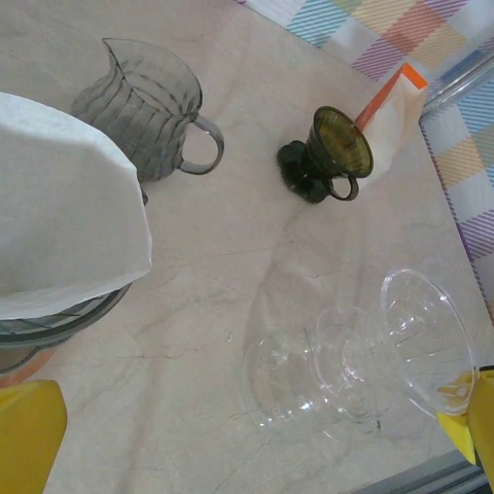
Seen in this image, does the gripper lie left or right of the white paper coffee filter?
right
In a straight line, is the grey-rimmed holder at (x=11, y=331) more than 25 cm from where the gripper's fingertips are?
no
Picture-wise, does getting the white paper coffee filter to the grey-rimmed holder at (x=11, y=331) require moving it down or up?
down
